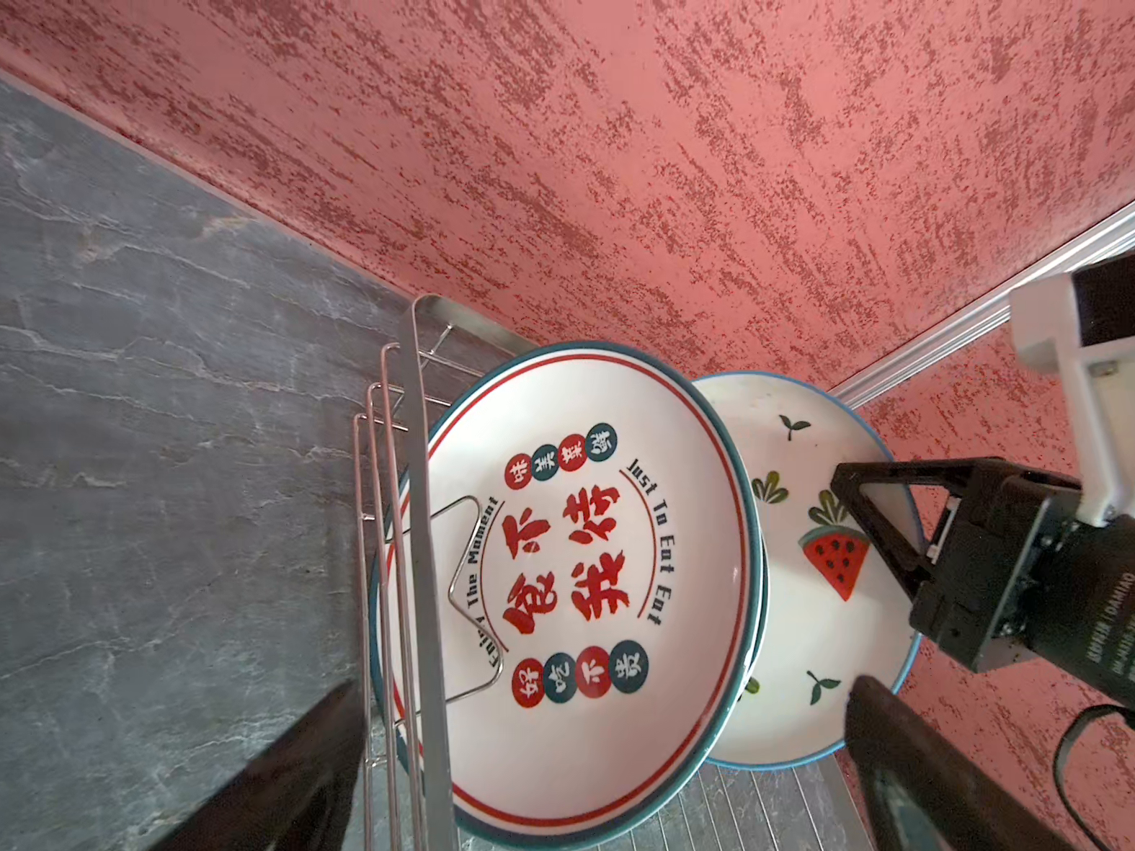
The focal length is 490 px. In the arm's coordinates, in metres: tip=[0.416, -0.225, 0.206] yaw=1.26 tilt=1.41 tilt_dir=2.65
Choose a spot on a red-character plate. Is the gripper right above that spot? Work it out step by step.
Red-character plate: pixel (577, 570)
Going straight down, the gripper lands: below the picture
Offset right in the picture: about 0.060 m
Offset up in the picture: about 0.094 m
Picture right, in the arm's axes = (cos(yaw), sin(yaw)) = (cos(1.26), sin(1.26)) = (0.306, 0.952)
Picture up, in the arm's axes = (-sin(yaw), cos(yaw)) = (-0.952, 0.306)
Move = offset right * picture right + offset up * picture up = 0.060 * (0.306, 0.952) + 0.094 * (-0.952, 0.306) = (-0.071, 0.086) m
Goal = tip + move = (0.416, -0.225) + (-0.071, 0.086) = (0.345, -0.139) m
Distance to move = sqrt((-0.071)^2 + 0.086^2) = 0.112 m
Lined up (within 0.02 m)? 0.112 >= 0.02, so no
